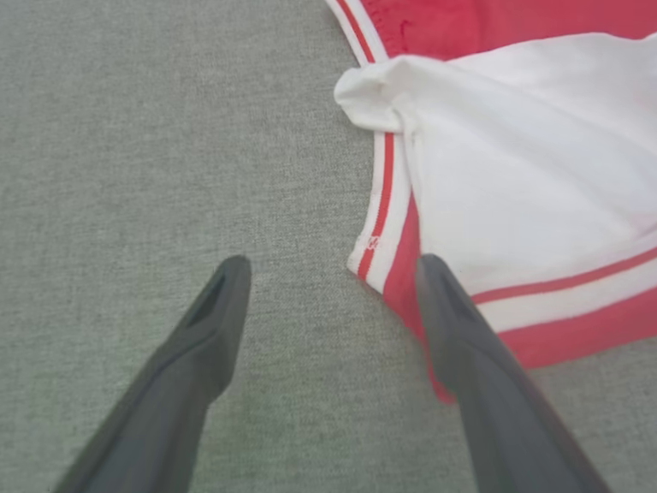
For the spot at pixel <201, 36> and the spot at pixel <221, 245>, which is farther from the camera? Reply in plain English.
The spot at pixel <201, 36> is farther.
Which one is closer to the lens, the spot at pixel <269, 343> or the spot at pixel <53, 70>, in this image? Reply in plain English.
Should be the spot at pixel <269, 343>.
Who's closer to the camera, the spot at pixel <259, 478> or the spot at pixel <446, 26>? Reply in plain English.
the spot at pixel <259, 478>
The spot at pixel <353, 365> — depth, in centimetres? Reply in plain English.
Close to 14.1 centimeters.
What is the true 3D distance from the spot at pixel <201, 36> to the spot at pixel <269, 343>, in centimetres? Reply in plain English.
Best guess: 16.3 centimeters.
